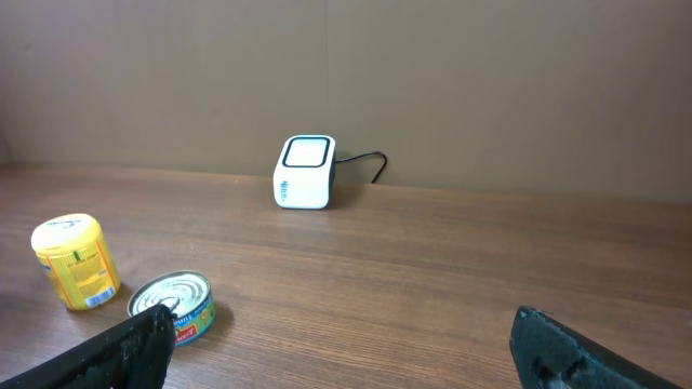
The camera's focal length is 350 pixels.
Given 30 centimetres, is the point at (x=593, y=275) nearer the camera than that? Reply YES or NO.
NO

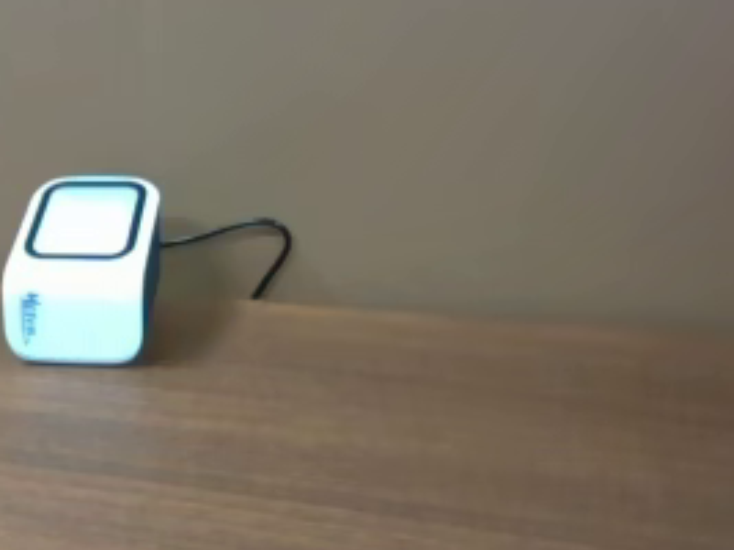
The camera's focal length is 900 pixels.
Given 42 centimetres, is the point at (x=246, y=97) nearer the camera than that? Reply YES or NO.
NO

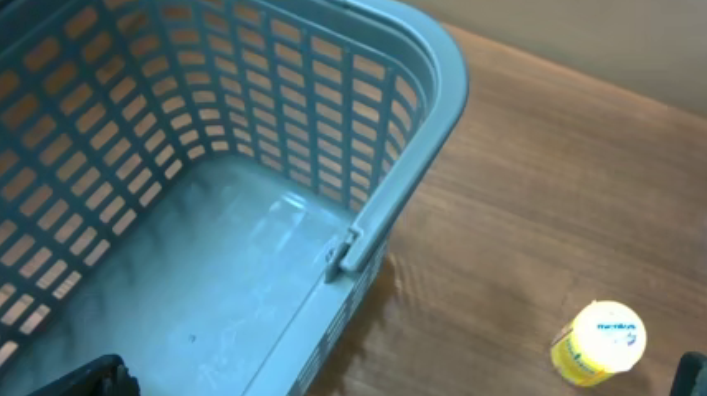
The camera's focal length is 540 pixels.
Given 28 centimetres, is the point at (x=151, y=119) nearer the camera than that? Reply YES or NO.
NO

